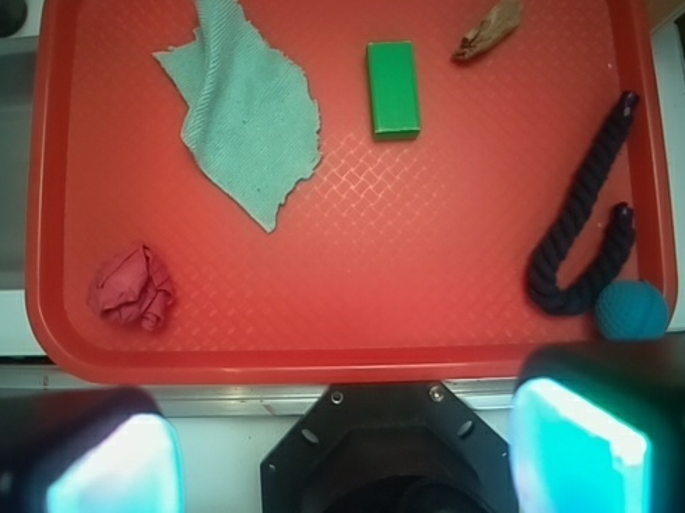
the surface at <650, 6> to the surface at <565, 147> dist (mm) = 111
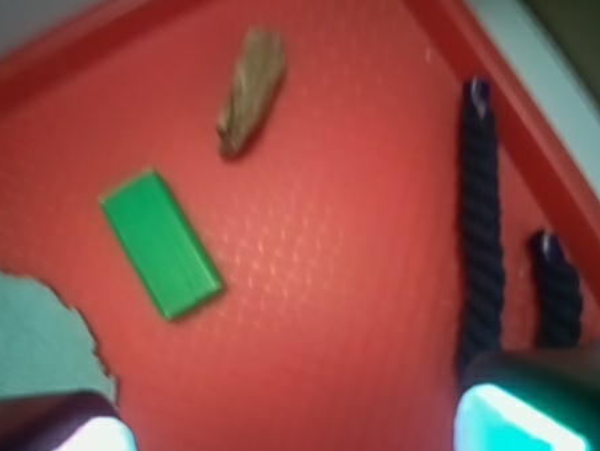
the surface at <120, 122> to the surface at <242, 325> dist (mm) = 111
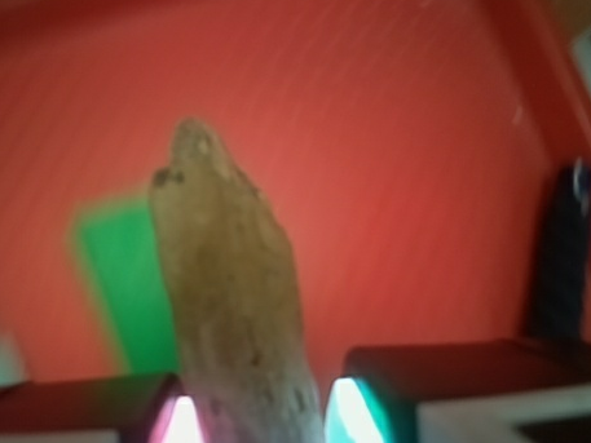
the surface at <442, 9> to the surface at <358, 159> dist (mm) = 71
